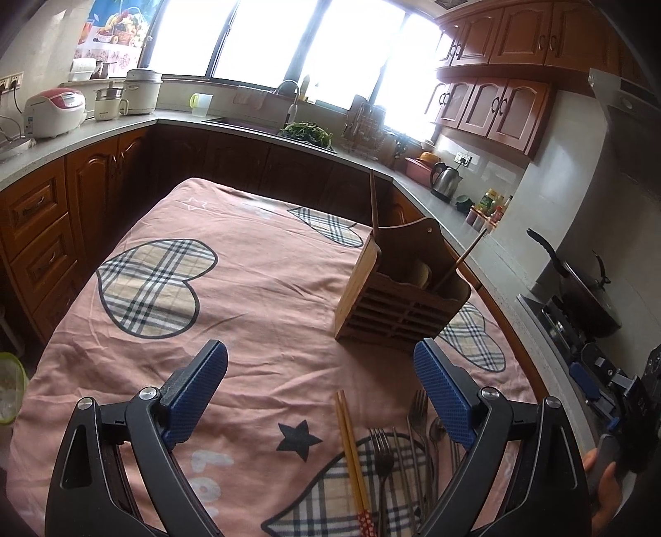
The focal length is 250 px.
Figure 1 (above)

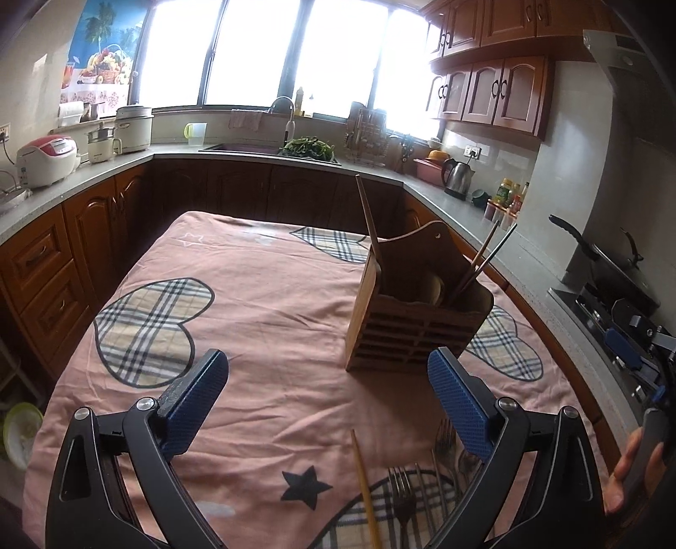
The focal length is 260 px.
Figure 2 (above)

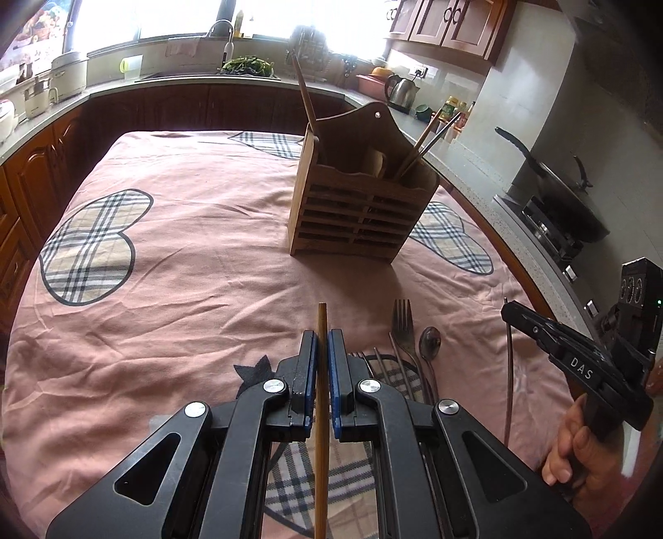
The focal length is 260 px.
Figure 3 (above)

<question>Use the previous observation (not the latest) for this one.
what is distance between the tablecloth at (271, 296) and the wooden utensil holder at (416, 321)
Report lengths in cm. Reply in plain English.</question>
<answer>The segment joining the tablecloth at (271, 296) and the wooden utensil holder at (416, 321) has a length of 22.4 cm.</answer>
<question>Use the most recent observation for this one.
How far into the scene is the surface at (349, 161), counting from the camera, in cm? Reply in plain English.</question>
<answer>The estimated depth of the surface at (349, 161) from the camera is 27.2 cm.</answer>
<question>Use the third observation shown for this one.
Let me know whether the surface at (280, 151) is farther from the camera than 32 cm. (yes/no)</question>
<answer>Yes</answer>
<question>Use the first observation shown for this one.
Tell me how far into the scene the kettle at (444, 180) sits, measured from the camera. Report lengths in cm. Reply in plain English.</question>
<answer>The camera is separated from the kettle at (444, 180) by 141.1 cm.</answer>
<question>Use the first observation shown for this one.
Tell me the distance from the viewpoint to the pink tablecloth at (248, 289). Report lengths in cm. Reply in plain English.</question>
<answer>By my estimate, the pink tablecloth at (248, 289) is 35.4 cm from the camera.</answer>
